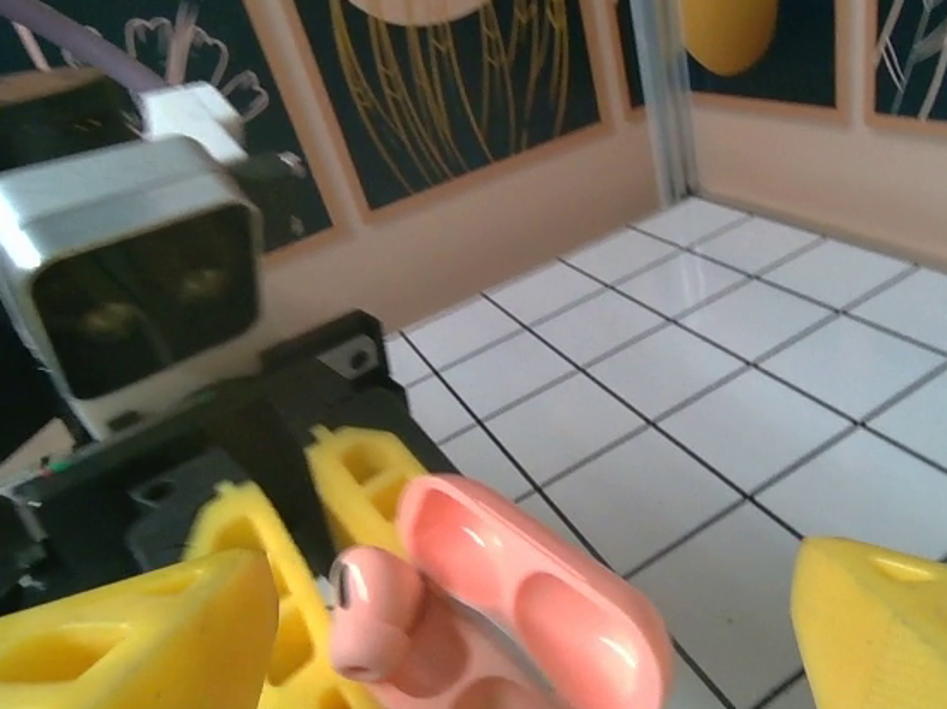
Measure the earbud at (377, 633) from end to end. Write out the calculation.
Physical size ≈ 2.1 cm
Edges: (377, 549), (377, 680)
Size in the image = 680 - 549 = 131 px
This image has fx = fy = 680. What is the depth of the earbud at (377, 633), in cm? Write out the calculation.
Depth = focal length * physical size / size in the image = 680 * 2.1 / 131 = 10.9 cm
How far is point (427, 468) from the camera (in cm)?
15.2
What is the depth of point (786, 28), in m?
0.67
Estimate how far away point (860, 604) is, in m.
0.07
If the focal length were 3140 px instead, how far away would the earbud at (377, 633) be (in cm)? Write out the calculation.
Depth = focal length * physical size / size in the image = 3140 * 2.1 / 131 = 50.3 cm
